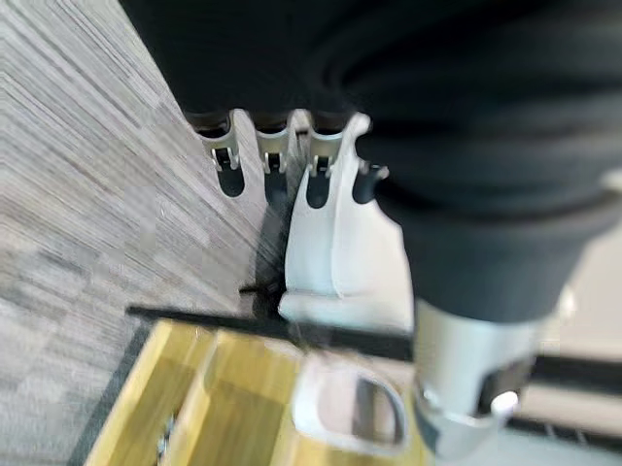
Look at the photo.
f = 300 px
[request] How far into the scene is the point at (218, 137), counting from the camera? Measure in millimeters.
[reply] Somewhere near 130 mm.
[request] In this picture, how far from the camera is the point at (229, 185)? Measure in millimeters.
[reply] Close to 169 mm.
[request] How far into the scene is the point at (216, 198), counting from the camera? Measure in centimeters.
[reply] Roughly 74.4 cm.
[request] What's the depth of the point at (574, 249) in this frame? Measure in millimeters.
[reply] I'd say 53 mm.
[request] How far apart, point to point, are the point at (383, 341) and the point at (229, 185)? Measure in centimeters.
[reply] Best guess: 18.9 cm.
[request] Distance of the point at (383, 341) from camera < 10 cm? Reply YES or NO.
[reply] NO
